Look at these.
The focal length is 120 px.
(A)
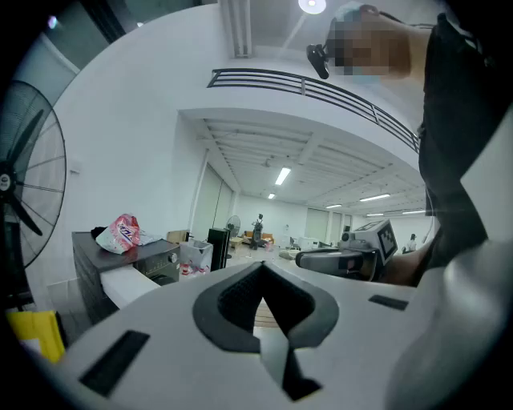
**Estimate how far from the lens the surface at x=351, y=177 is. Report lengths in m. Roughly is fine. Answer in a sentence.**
In this image, the depth of the surface at x=351, y=177 is roughly 2.8 m.

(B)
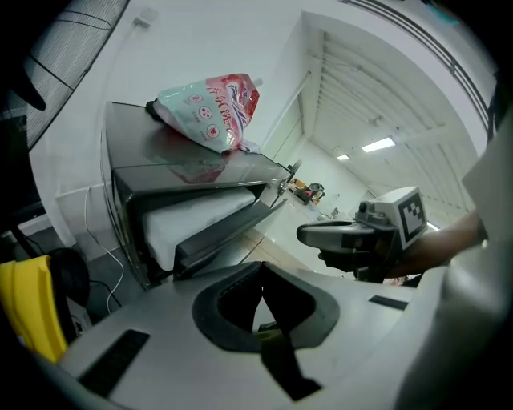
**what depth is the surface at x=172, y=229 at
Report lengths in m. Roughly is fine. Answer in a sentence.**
In camera coordinates, the surface at x=172, y=229 has a depth of 0.1 m.

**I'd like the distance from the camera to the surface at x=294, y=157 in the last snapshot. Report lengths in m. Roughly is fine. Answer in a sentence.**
The surface at x=294, y=157 in the last snapshot lies at roughly 5.2 m from the camera.

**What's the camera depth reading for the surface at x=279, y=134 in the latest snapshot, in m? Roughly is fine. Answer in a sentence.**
The surface at x=279, y=134 in the latest snapshot appears at a camera distance of 2.8 m.

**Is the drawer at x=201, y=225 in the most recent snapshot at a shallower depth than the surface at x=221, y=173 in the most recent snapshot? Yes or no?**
Yes.

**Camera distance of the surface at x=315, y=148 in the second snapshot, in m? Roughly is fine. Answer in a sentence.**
From where the picture was taken, the surface at x=315, y=148 in the second snapshot is about 4.9 m away.

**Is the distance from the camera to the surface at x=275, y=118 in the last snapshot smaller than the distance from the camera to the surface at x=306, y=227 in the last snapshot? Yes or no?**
No.

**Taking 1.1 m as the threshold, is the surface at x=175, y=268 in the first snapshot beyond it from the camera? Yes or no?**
No.

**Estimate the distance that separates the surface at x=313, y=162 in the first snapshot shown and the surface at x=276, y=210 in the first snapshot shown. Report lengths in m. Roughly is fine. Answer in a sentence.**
The actual distance between the surface at x=313, y=162 in the first snapshot shown and the surface at x=276, y=210 in the first snapshot shown is close to 3.6 m.

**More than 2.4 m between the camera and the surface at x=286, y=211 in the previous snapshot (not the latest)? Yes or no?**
Yes.

